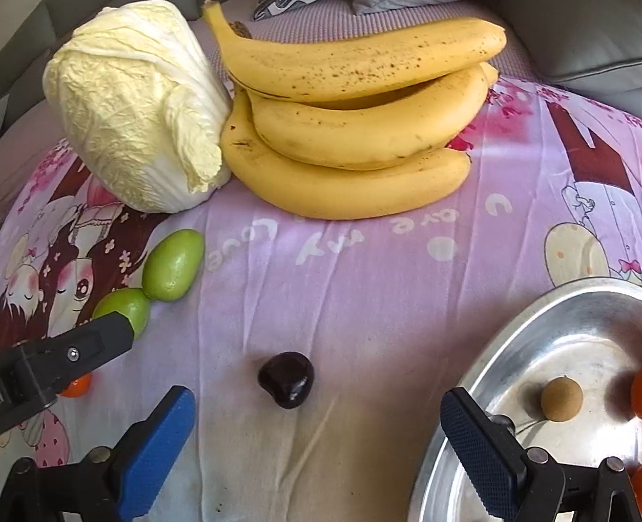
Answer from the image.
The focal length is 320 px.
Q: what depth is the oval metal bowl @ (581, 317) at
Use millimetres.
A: 136 millimetres.
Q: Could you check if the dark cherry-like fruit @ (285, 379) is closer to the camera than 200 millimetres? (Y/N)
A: Y.
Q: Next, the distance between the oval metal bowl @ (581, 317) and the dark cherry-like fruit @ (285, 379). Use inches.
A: 6.9 inches.
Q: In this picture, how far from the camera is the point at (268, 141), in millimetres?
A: 182 millimetres.
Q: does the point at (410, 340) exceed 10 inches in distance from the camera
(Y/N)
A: N.
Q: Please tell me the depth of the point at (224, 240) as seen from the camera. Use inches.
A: 8.6 inches.
